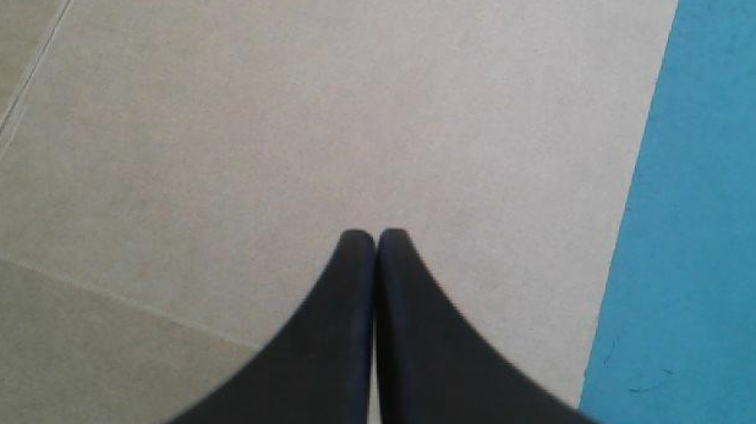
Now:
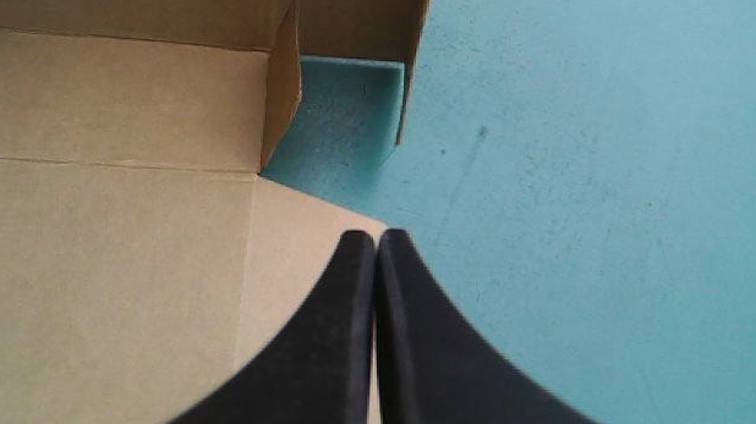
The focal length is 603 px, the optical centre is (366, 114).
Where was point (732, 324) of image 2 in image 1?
out of view
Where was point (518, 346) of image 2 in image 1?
[675, 201]
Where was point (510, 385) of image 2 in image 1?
on the gripper
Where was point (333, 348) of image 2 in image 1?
on the gripper
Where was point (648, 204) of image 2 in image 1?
out of view
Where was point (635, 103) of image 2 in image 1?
out of view
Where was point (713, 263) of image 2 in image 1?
out of view
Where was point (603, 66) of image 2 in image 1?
out of view
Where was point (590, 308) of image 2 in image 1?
out of view
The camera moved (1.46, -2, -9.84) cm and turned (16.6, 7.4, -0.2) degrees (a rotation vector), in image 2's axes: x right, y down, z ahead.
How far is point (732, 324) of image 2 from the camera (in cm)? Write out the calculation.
Same point in image 1: out of view, so can't triangulate
Depth by eye ≈ 41.7 cm
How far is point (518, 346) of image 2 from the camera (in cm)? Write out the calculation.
Same point in image 1: (675, 201)
Lens distortion: small
With the camera's turn undone = (675, 201) rotated by (-16.6, -7.4, 0.2) degrees = (603, 383)
Parallax in x = 603 - 518 = 85 px
Pixels from centre = 603 - 366 = 237 px
Depth = (focal length × move right - pixels from centre × move ahead) / parallax = (603 × 1.46 - 237 × (-9.84)) / 85 = (880.38 - (-2332.08)) / 85 = 3212.46 / 85 = 37.8 cm
